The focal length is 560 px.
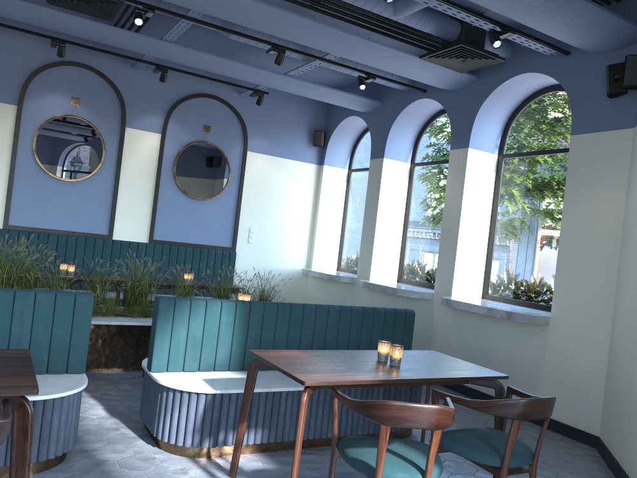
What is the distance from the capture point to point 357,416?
4.06 metres

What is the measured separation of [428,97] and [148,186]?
396 centimetres

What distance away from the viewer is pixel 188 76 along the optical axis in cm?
801

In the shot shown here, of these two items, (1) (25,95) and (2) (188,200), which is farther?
(2) (188,200)

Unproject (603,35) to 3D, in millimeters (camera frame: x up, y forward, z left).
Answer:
(1672, 4601, -2340)

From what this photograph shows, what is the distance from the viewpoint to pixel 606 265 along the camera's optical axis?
15.6 ft

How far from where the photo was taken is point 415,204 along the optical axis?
306 inches

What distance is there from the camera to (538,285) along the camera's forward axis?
5.90 meters

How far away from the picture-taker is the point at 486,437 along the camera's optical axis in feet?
9.98

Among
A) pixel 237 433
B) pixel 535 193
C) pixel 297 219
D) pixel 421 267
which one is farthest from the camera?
pixel 297 219

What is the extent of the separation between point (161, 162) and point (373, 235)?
3120 mm

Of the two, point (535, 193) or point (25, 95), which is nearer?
point (535, 193)

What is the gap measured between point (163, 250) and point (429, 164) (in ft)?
12.7

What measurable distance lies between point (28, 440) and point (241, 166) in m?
6.62

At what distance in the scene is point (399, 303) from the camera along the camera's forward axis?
7.06 metres

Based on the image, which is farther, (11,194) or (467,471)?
(11,194)

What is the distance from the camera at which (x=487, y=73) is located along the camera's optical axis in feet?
20.2

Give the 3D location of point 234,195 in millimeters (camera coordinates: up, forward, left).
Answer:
(653, 8452, 1258)

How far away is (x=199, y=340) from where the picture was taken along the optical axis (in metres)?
3.86

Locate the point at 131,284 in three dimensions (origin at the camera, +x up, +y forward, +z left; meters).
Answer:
(-0.48, 5.94, 1.97)

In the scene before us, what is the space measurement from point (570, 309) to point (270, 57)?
5.10 m

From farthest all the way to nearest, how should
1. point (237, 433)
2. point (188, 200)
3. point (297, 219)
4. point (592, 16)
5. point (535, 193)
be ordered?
point (297, 219), point (188, 200), point (535, 193), point (592, 16), point (237, 433)

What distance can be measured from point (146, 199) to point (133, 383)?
345 centimetres
